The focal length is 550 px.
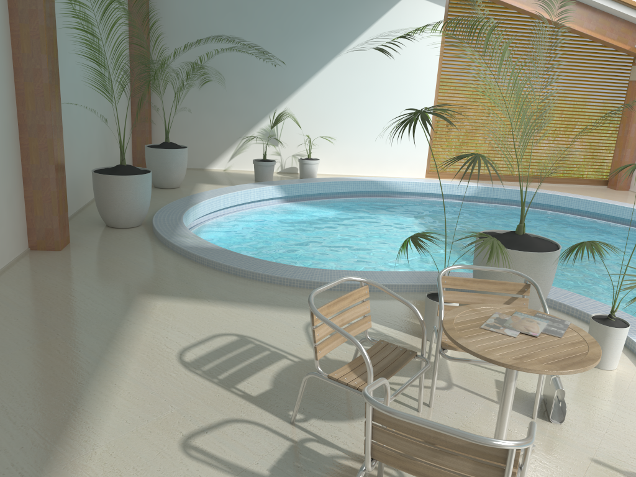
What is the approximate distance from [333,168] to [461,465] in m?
9.32

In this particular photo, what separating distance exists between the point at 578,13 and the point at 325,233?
6838 millimetres

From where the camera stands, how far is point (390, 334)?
413cm

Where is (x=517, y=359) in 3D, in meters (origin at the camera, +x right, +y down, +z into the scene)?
(0.84, 0.51, 2.31)

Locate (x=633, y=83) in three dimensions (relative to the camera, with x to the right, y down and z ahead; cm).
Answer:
(630, -310, 1101)

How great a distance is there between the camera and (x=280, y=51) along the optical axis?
10.2m

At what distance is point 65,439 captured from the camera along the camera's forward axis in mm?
2739

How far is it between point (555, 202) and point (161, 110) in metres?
7.48

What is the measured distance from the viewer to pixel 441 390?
3.41 metres

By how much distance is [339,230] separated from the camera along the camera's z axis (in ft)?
26.1

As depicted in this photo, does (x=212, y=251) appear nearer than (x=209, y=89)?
Yes

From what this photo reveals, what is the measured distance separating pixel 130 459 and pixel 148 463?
0.30ft

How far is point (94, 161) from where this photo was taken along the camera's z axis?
769cm

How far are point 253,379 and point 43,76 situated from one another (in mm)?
3556

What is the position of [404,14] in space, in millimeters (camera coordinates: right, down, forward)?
(1608, -4184, 10293)

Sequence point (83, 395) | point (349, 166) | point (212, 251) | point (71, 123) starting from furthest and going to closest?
point (349, 166)
point (71, 123)
point (212, 251)
point (83, 395)

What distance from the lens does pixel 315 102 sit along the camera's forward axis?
10556 millimetres

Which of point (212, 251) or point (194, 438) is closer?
point (194, 438)

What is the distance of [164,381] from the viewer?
331cm

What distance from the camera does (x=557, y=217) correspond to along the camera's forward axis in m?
9.71

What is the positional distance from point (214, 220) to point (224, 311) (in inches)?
152

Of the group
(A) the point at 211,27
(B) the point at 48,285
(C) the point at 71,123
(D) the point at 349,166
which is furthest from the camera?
(D) the point at 349,166

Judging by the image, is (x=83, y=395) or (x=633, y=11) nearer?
(x=83, y=395)
